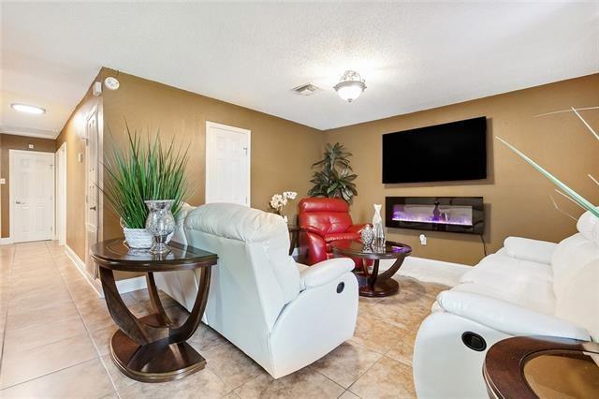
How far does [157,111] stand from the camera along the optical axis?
3334 millimetres

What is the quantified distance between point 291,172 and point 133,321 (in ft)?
12.4

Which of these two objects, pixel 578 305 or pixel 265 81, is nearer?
pixel 578 305

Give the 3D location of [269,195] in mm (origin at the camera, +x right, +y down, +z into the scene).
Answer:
(-534, -74, 4766)

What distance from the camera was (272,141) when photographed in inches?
188

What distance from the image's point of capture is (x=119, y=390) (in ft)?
4.97

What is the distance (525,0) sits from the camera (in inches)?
77.5

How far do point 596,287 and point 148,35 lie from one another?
3.39 metres

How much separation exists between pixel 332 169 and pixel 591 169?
139 inches

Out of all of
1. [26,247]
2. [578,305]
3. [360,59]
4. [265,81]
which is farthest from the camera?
[26,247]

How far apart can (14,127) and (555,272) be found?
8.52 m

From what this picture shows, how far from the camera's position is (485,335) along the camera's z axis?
1.10m

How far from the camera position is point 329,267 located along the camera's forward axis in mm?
1663

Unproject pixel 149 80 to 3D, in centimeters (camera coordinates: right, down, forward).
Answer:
(-181, -143, 326)

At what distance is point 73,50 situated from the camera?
262cm

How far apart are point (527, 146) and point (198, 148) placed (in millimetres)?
4320

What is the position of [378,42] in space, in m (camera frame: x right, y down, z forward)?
(0.73, -1.44, 2.49)

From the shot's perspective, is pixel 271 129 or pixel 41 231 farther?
pixel 41 231

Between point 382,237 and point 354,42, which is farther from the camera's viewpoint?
point 382,237

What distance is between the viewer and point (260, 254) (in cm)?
143

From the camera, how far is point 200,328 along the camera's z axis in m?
2.24

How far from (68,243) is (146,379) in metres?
4.84

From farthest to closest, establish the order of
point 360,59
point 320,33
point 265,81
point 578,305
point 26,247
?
point 26,247 → point 265,81 → point 360,59 → point 320,33 → point 578,305
